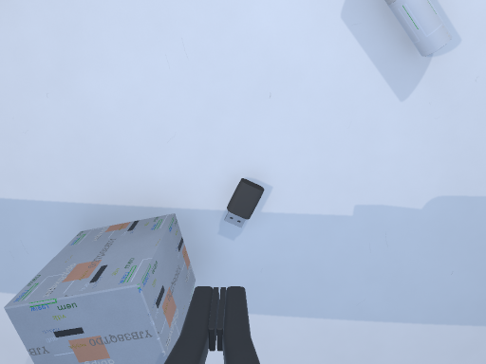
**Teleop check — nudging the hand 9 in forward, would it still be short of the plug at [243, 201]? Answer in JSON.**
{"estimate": false}

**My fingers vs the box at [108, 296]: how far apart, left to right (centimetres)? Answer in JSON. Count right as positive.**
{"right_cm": -6.0}

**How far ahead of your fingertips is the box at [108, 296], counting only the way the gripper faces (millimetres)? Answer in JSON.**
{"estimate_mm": 23}

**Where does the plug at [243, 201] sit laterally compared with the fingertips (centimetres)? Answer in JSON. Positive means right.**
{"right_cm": 1.0}

